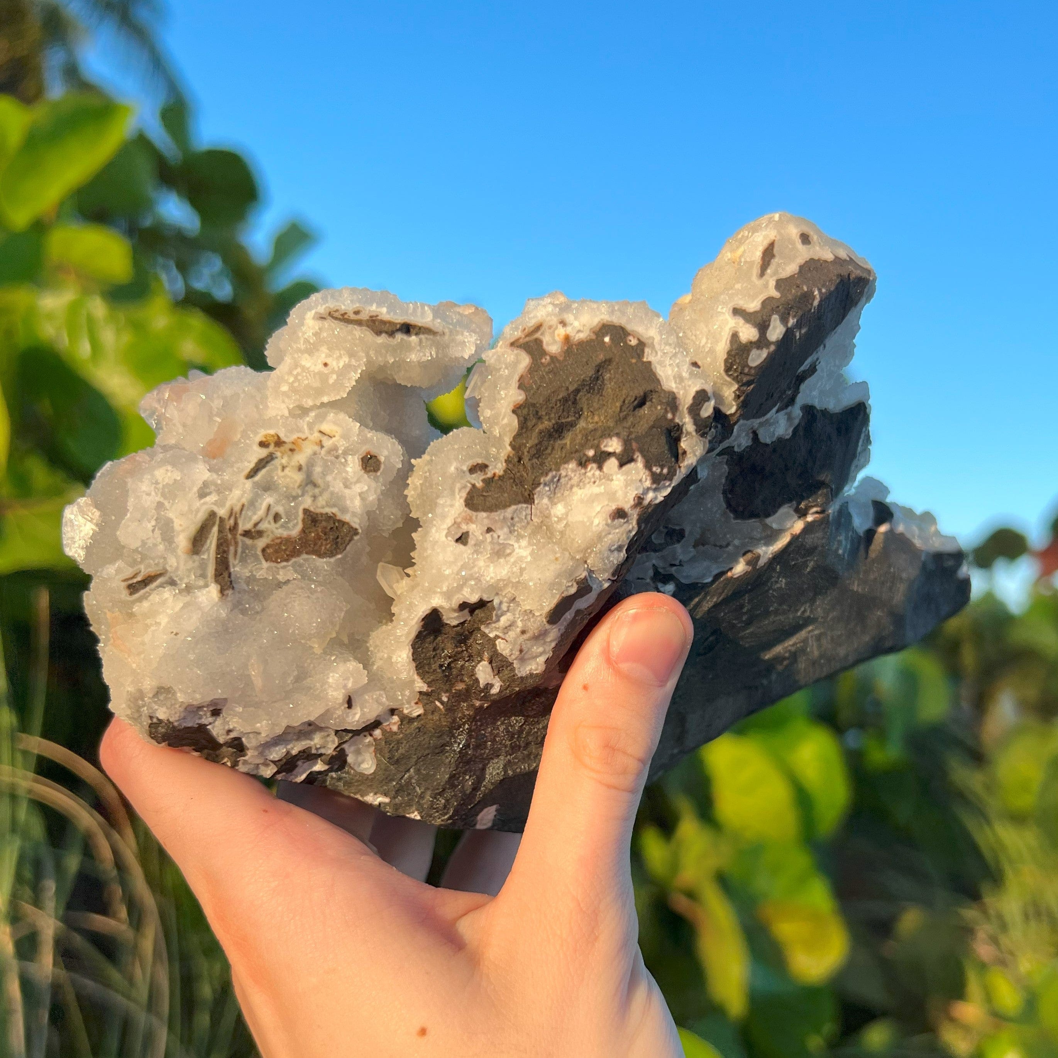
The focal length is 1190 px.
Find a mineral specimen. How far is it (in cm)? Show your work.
Location: (501, 525)
Edges: (89, 614), (864, 449)
Size in pixels = √((864 − 89)² + (614 − 449)²) = 792 px
Real size ≈ 15.0 cm
Depth = focal length × real size ÷ size in pixels = 1190 × 15.0 ÷ 792 = 22.5 cm
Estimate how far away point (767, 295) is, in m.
0.216
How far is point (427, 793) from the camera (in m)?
0.243
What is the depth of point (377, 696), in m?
0.230
